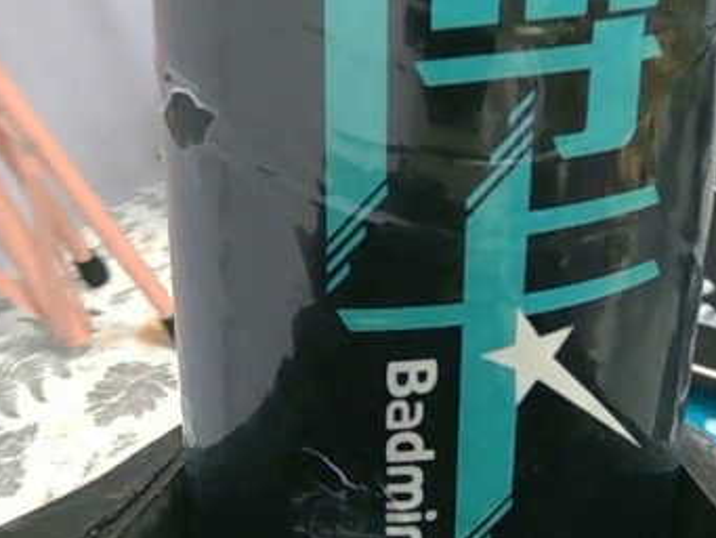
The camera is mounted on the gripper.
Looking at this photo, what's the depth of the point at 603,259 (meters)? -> Approx. 0.085 m.
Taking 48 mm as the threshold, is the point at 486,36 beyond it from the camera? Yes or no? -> Yes.
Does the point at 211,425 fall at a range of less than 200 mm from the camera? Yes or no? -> Yes.
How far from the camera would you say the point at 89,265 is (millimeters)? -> Approx. 679 mm.
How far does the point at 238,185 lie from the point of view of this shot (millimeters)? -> Approx. 87 mm.
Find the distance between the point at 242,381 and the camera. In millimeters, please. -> Approx. 93 mm.
